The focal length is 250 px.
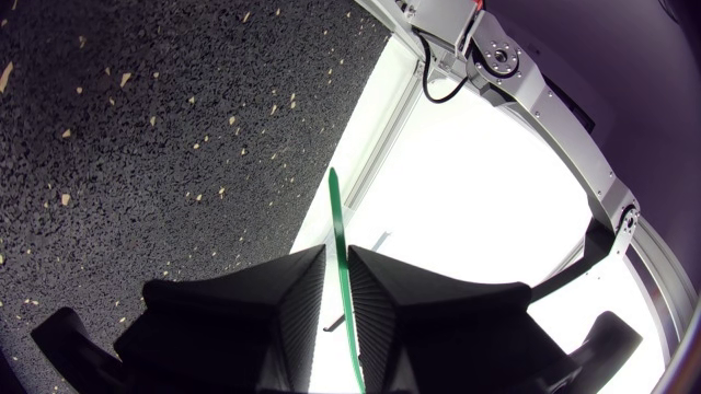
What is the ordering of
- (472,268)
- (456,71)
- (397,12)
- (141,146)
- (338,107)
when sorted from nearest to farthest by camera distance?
1. (141,146)
2. (397,12)
3. (338,107)
4. (456,71)
5. (472,268)

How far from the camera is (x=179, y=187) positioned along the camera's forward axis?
4.95 inches

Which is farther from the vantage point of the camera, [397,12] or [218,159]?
[397,12]

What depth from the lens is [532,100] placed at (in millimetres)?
178

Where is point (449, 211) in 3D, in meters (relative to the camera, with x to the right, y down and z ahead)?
(0.328, 0.082, 0.695)

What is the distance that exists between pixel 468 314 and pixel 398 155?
694 millimetres

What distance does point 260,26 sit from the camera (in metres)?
0.108

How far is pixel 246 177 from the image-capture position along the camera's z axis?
0.190 meters

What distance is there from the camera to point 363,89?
0.965ft

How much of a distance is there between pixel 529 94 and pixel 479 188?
0.511m

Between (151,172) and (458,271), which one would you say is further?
(458,271)

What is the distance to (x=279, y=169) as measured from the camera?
0.233 m

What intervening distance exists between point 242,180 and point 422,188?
24.15 inches

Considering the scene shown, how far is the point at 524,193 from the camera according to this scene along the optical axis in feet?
1.877

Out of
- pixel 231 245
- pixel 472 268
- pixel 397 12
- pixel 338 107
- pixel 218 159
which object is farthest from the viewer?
pixel 472 268

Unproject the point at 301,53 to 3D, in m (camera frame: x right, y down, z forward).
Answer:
(-0.027, -0.091, 0.153)

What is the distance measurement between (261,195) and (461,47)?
255 mm

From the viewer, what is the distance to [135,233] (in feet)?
0.346

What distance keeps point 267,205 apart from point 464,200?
599 millimetres

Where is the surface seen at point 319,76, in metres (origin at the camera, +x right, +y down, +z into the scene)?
(-0.017, -0.090, 0.193)

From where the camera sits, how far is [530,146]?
0.524 m

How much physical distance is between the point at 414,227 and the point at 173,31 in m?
0.784

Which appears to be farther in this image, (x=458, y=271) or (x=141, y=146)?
(x=458, y=271)
